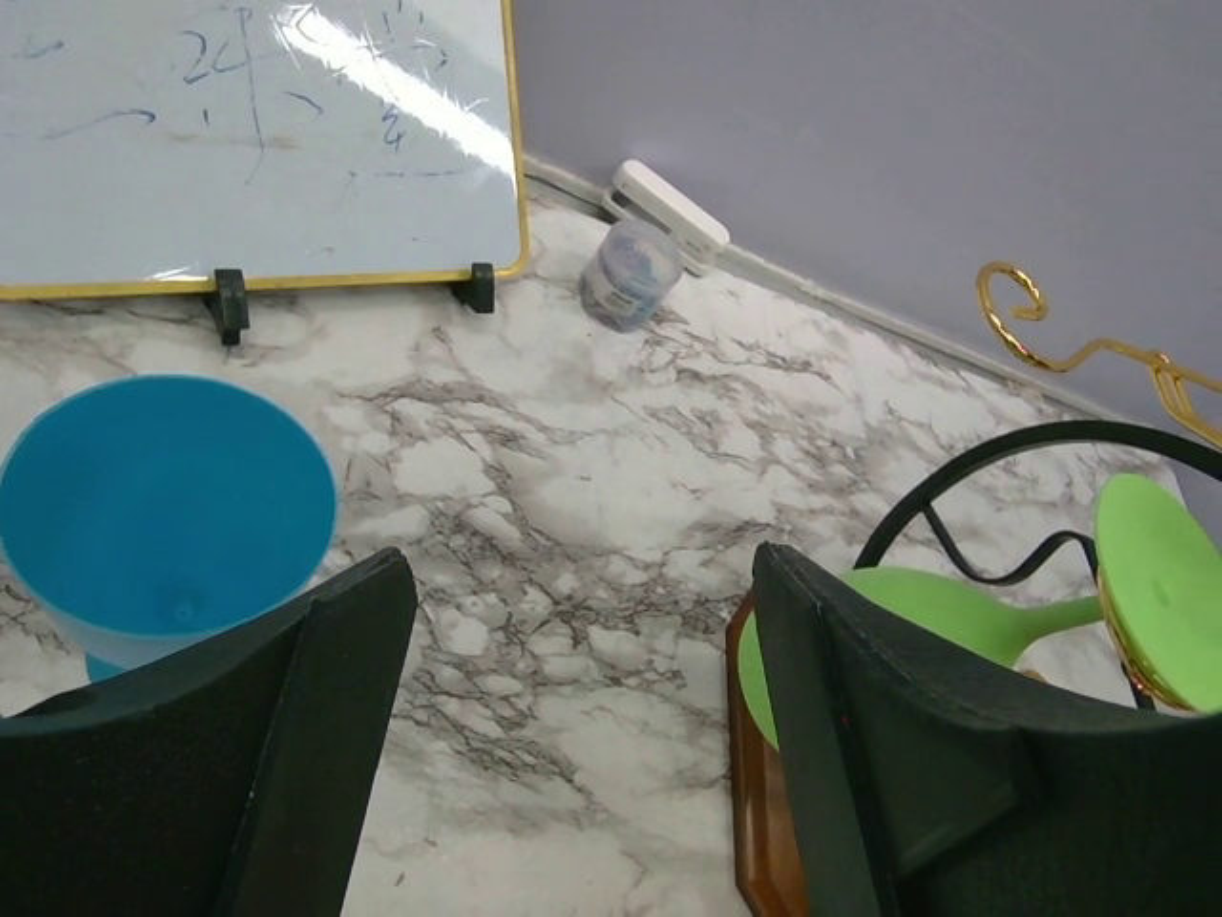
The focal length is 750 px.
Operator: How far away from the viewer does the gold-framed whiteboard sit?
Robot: It's 38.9 cm away.
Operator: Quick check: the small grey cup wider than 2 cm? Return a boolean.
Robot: True
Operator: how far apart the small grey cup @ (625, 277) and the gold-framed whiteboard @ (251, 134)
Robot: Roughly 23.5 cm.
